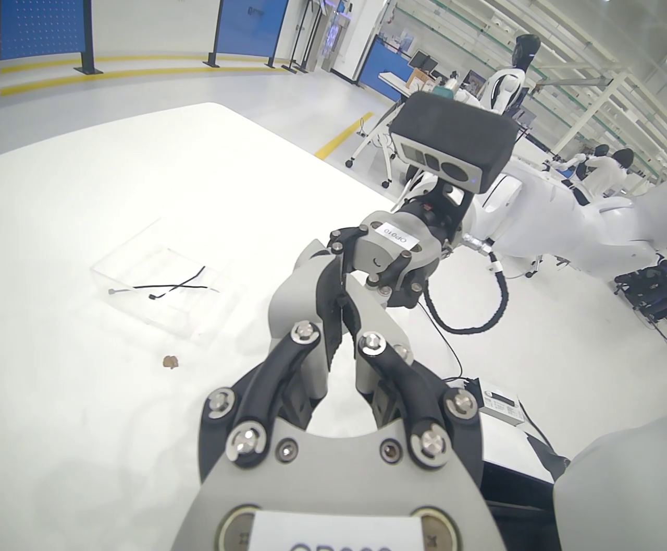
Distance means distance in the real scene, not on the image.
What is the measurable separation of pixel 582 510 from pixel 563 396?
70.09 inches

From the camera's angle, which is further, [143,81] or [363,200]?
[143,81]

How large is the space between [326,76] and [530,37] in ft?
12.832

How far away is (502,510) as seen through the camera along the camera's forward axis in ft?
1.781

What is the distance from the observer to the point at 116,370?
0.201 meters

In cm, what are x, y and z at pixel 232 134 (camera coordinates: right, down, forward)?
(-23.2, -31.1, 53.4)

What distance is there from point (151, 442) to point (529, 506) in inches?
32.99

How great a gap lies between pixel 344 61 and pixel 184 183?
18.906ft

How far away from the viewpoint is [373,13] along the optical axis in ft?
13.159

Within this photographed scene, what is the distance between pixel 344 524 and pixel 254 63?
483.1 centimetres

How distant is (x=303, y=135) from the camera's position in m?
2.572

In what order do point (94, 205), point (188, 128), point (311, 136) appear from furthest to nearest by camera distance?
point (311, 136)
point (188, 128)
point (94, 205)

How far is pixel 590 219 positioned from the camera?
0.255 metres

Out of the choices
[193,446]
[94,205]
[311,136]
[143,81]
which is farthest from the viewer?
[311,136]

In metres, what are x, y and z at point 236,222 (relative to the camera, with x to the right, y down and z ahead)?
(-0.153, -0.080, 0.370)

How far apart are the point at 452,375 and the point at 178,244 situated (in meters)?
1.329

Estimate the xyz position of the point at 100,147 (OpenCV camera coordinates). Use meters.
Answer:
(-0.357, -0.191, 0.347)

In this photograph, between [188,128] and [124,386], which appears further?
[188,128]

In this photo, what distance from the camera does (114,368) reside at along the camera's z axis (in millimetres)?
201

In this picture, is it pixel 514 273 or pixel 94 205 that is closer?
pixel 94 205

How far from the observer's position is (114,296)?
0.773ft

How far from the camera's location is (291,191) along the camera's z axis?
487 millimetres

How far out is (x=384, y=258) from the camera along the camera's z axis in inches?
8.14
